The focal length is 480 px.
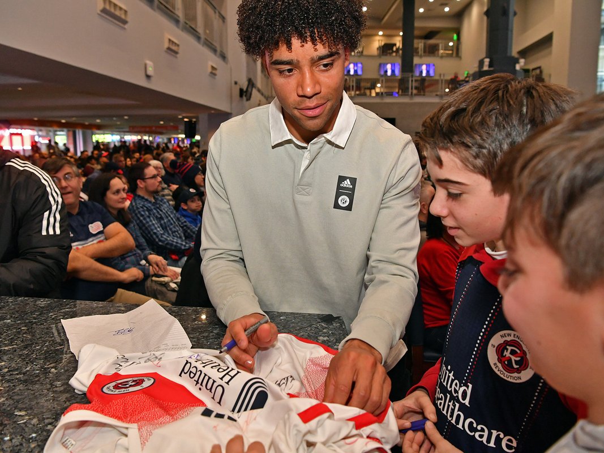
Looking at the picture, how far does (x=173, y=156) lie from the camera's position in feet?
34.0

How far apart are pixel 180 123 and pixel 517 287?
25419 millimetres

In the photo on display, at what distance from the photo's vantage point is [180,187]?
19.1 ft

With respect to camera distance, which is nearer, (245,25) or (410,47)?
(245,25)

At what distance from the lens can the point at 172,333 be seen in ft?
4.03

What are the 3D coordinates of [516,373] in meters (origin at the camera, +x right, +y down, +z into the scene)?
(0.47, 0.32, 1.03)

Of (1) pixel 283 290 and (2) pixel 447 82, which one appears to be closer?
(1) pixel 283 290

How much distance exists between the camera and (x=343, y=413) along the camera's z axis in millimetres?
829

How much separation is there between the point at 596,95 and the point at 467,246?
645mm

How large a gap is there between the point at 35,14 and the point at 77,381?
5.82 m

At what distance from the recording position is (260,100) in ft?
63.9

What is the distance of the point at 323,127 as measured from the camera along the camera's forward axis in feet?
5.00

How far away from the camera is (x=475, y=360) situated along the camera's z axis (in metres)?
1.12

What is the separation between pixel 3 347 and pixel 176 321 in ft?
1.33

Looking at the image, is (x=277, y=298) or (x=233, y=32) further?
(x=233, y=32)

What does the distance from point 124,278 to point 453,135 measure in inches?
115

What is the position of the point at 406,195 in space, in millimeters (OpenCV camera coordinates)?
(323, -95, 1476)

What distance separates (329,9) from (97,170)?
8823mm

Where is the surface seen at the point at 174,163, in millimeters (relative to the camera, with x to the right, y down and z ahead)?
(-2321, -1135, 8779)

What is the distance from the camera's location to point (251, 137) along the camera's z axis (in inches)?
62.5

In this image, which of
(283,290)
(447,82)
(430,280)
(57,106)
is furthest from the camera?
(447,82)

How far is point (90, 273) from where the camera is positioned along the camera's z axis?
311 centimetres

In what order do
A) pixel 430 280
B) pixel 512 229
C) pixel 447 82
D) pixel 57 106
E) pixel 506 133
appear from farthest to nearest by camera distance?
pixel 447 82 > pixel 57 106 > pixel 430 280 > pixel 506 133 > pixel 512 229
